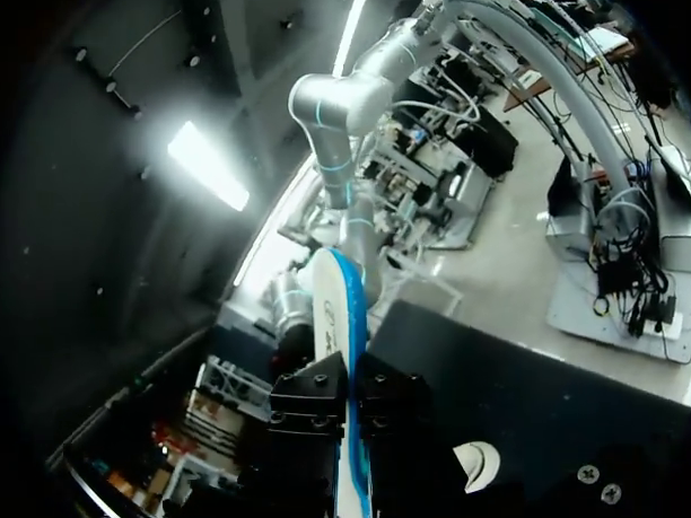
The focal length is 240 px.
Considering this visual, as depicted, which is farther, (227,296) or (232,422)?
(227,296)

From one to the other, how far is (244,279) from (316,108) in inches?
181.32

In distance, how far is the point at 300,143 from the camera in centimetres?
427.1

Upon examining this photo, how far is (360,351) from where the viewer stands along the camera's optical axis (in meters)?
0.10

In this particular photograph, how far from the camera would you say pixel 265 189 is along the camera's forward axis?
4.39 meters

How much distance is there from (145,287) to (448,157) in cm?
409.3

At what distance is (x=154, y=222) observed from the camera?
84.00 inches

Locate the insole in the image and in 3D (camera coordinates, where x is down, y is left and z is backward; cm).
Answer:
[341, 303], at (2.1, 0.2, -11.2)

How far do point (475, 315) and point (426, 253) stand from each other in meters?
1.21

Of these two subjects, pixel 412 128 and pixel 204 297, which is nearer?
pixel 412 128

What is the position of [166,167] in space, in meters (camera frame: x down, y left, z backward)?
(-1.006, 1.922, -1.895)

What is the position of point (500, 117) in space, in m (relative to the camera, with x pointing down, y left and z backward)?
(-1.803, -1.923, -2.134)

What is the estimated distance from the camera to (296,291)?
46.3 cm

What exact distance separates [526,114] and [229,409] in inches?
227.93

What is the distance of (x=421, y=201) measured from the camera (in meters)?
2.33

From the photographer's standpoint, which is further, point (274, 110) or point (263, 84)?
point (274, 110)

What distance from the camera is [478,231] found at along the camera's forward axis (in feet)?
5.65

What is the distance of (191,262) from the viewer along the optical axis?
341.3 cm
